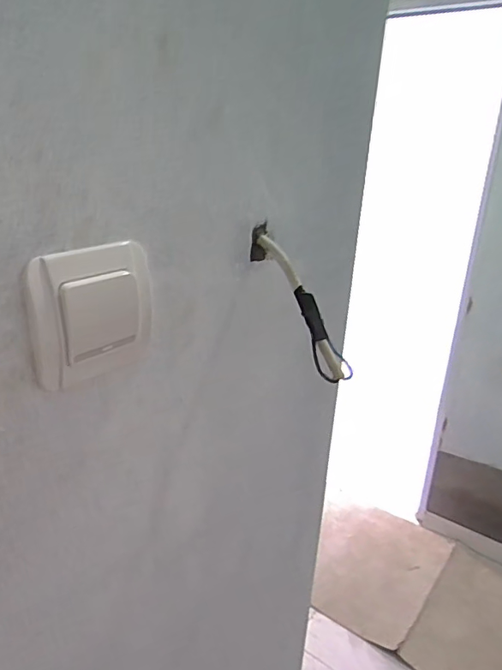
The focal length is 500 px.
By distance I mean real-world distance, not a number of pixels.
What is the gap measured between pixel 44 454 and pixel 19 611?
107mm

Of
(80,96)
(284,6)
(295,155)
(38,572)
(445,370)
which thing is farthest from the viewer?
(445,370)

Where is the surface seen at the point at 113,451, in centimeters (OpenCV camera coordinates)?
(-9.4, 8.0, 34.5)

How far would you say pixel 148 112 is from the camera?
0.977 feet

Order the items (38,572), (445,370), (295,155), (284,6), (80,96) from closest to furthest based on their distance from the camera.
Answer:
(80,96), (38,572), (284,6), (295,155), (445,370)

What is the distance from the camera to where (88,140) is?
272mm

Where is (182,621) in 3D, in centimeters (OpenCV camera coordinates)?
(-6.5, 27.4, 48.2)

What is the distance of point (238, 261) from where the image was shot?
1.312ft

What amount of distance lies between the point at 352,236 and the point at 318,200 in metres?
0.084

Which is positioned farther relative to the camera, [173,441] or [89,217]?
[173,441]

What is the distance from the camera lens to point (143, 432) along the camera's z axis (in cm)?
36.2

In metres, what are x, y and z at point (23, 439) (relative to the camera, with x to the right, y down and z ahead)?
(-0.129, 0.060, 0.287)

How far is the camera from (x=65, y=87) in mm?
254

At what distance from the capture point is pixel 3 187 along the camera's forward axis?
24.4cm

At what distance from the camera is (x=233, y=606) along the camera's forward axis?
553mm

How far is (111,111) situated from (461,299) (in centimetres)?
203.9

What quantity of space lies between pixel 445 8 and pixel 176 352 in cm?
205.0

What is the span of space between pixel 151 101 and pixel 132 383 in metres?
0.176

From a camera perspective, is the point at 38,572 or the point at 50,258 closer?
the point at 50,258

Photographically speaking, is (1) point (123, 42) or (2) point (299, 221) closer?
(1) point (123, 42)

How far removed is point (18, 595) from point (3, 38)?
1.015 ft

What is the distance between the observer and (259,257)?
0.414m

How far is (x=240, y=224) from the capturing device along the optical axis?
0.394m
